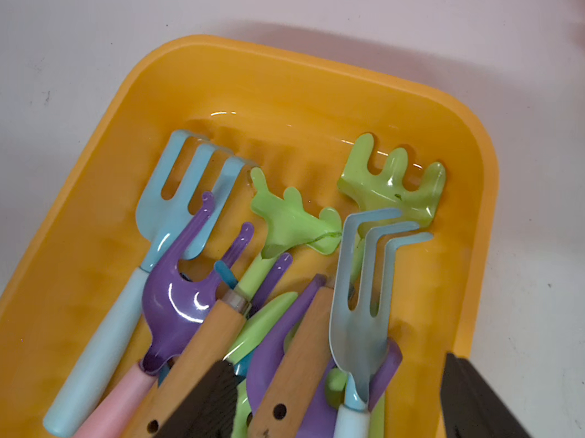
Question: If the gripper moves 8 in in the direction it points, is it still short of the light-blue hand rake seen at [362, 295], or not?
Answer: No.

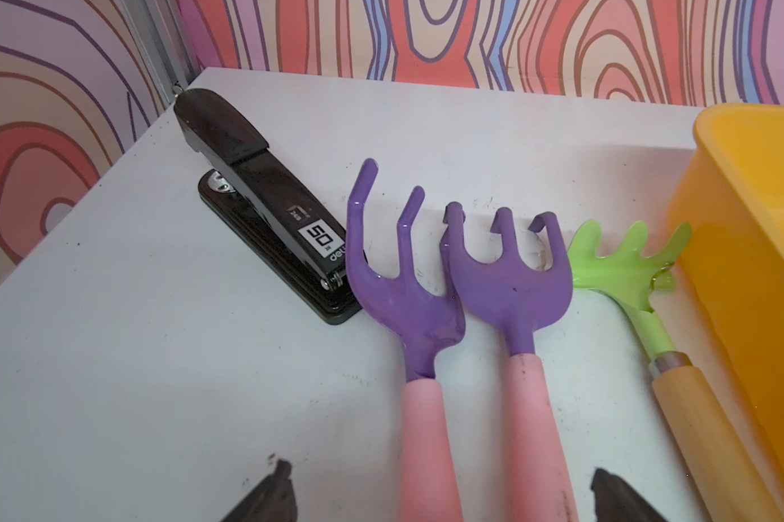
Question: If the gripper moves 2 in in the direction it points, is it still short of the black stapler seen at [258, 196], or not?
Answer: Yes.

